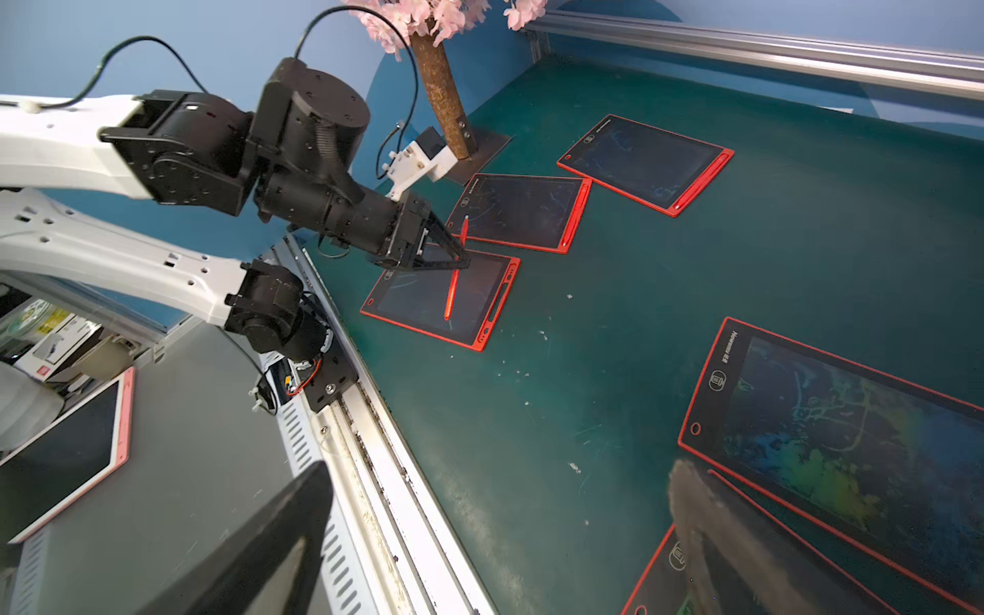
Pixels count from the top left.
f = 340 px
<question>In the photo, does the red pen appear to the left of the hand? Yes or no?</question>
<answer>yes</answer>
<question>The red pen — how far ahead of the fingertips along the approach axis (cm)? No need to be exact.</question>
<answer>37</answer>
